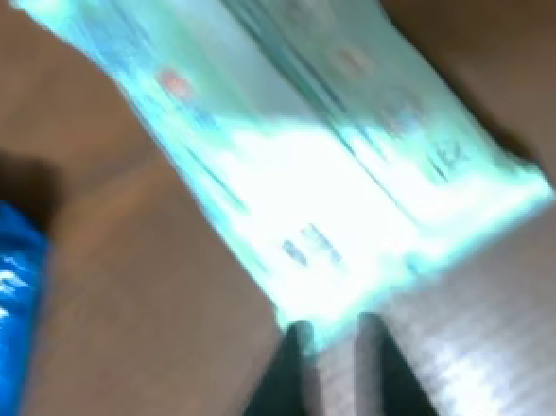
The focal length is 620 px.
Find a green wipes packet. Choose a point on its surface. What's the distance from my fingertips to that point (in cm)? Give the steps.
Where the fingertips would meet: at (320, 370), depth: about 9.5 cm
Green wipes packet: at (354, 182), depth: about 17.3 cm
Ahead = object depth - fingertip depth = 17.3 - 9.5 = 7.8 cm
Right of the fingertips: about 0.9 cm
Down from the fingertips: about -2.4 cm
Distance = sqrt(ahead^2 + right^2 + down^2) = sqrt(7.8^2 + 0.9^2 + (-2.4)^2) = 8.2 cm
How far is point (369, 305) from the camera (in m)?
0.184
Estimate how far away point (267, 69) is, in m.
0.169
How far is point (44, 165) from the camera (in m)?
0.198
